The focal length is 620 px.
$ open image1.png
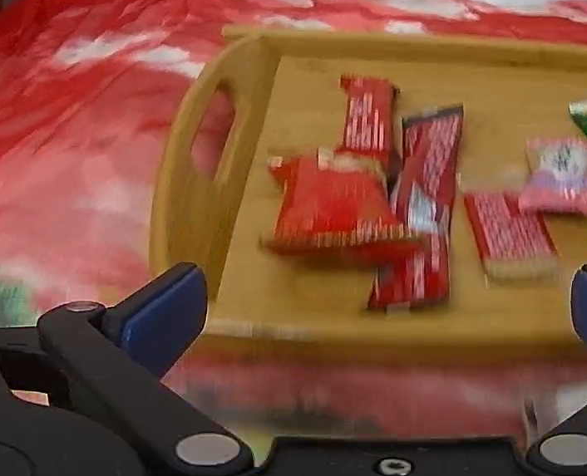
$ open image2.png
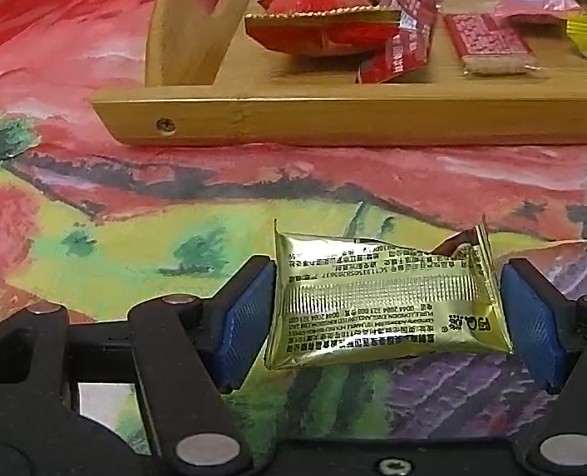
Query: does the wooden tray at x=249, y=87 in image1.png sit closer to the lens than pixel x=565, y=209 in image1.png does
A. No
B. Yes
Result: A
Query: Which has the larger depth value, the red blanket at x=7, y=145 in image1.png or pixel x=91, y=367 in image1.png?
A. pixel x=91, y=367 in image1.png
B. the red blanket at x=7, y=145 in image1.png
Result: B
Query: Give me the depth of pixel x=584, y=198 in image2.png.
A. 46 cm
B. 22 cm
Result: B
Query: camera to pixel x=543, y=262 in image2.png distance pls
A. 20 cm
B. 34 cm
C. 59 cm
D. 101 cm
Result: A
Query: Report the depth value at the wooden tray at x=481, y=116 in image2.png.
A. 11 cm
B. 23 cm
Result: B
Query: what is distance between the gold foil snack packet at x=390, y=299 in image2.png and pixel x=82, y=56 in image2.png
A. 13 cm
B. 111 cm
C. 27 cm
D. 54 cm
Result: C
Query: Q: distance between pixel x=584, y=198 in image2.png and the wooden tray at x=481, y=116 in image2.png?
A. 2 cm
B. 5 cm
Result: B
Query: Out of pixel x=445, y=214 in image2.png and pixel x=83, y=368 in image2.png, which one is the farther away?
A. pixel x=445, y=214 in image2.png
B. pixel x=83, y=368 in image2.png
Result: A
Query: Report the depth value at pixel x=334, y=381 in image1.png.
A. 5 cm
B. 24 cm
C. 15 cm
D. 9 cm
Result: B
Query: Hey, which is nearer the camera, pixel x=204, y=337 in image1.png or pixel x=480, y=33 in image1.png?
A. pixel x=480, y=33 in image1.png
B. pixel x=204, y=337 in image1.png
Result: B
